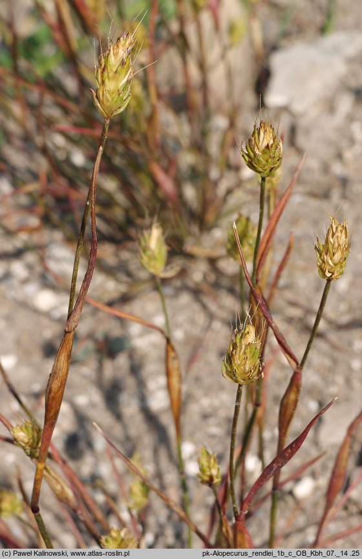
Q1. Measure the dried leaf at 174,383 to pixel 344,347, straight line.
A1. about 11 cm

Q2. camera-to-dried leaf at 174,383 minus camera-to-seed head at 114,77?
A2. about 6 cm

Q3. Pick the nearer of pixel 328,437 and pixel 339,241.
A3. pixel 339,241

Q4. What depth would a depth sensor at the camera report for pixel 344,347?
A4. about 31 cm

Q5. Give the depth of pixel 105,470 relative to the camera.
A5. about 29 cm

